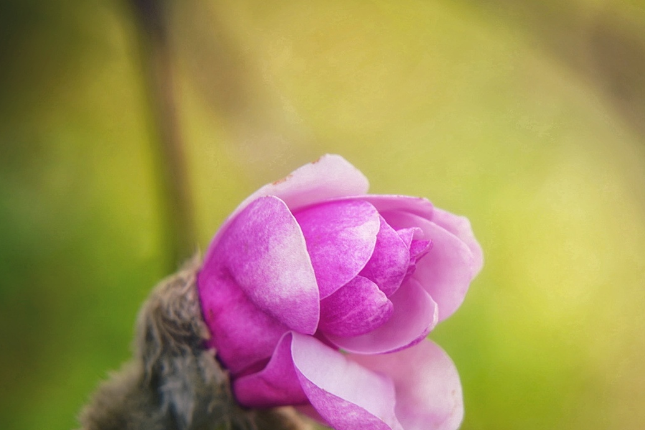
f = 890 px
Camera distance of the pink petal at (258, 282)? Report lengths in cm. Return JSON.
Answer:
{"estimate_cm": 12.5}
